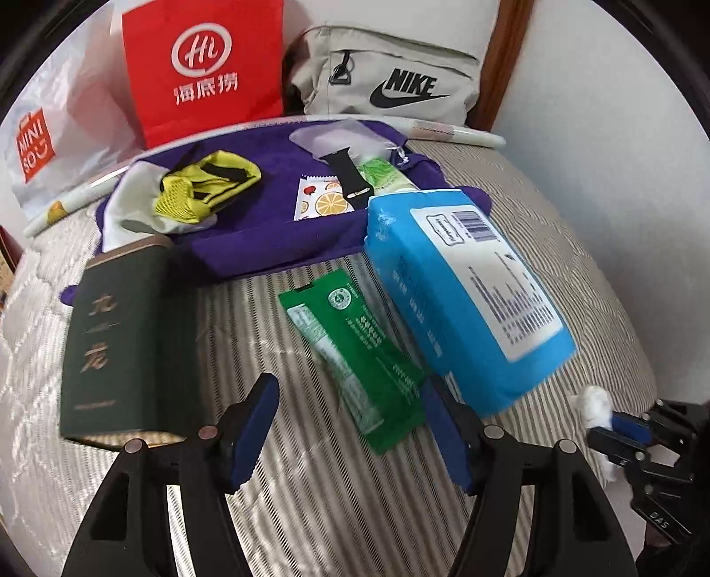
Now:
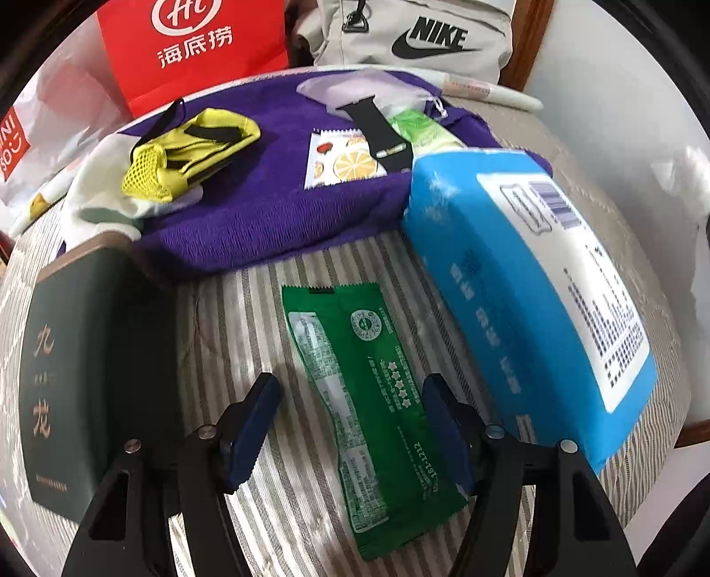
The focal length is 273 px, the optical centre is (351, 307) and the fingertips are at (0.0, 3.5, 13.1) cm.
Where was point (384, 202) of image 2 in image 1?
[351, 231]
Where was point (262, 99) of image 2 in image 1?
[261, 143]
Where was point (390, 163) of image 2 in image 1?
[357, 202]
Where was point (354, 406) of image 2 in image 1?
[341, 353]
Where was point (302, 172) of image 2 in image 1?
[292, 208]
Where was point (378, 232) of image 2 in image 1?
[347, 254]
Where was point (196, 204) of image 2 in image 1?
[211, 228]
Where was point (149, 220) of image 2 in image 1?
[174, 236]
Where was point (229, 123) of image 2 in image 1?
[237, 165]
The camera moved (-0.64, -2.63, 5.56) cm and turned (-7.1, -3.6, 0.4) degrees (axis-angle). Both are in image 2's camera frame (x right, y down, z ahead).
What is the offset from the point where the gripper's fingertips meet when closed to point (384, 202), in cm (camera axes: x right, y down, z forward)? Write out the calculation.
Match in image 1: (351, 231)
Lens distortion: too large to triangulate
Depth by eye: about 13.6 cm
Right of the camera: about 1.8 cm
Down from the camera: about -5.6 cm
From the fingertips = (right, down, depth) - fingertips = (1.8, -5.6, 13.6) - (0.0, 3.5, 13.1) = (1.8, -9.1, 0.5) cm
Between the fingers? no
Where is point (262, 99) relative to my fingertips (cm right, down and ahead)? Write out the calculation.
Match in image 1: (261, 143)
Lens distortion: too large to triangulate
Depth by eye: about 20.3 cm
Right of the camera: about -8.9 cm
Down from the camera: about -20.9 cm
From the fingertips = (right, down, depth) - fingertips = (-8.9, -20.9, 20.3) - (0.0, 3.5, 13.1) = (-8.9, -24.4, 7.2) cm
Between the fingers? no
